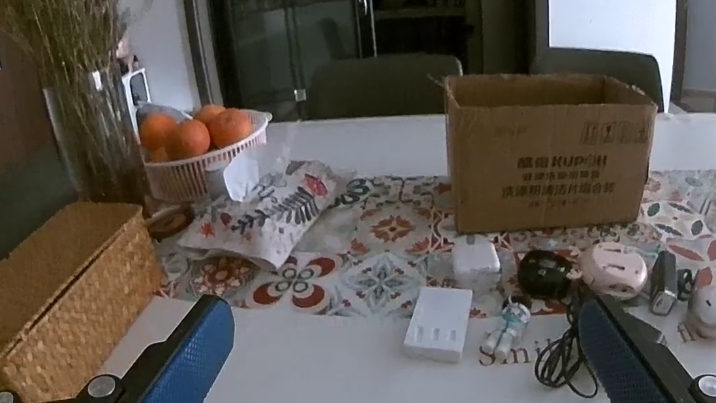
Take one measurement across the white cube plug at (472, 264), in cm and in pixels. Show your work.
Physical size ≈ 4.4 cm
Edges: (453, 266), (499, 262)
Size in pixels = √((499 − 453)² + (266 − 262)²) = 46 px
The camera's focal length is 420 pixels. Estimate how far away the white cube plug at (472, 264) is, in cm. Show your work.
Distance = focal length × physical size / size in pixels = 420 × 4.4 / 46 = 40.2 cm
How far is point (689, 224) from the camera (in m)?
0.447
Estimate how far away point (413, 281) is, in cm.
41.4
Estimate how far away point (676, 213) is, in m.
0.474
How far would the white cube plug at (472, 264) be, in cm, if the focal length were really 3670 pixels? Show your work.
Distance = focal length × physical size / size in pixels = 3670 × 4.4 / 46 = 351.0 cm
